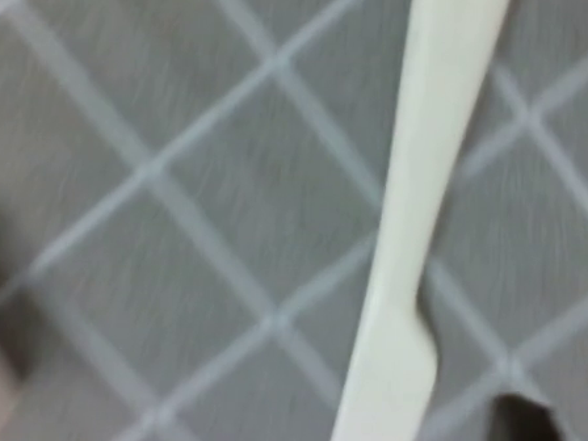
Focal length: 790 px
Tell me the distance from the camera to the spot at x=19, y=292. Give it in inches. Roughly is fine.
8 inches
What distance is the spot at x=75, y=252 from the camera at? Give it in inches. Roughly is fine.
8 inches
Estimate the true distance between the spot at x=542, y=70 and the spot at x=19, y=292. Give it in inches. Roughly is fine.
6 inches
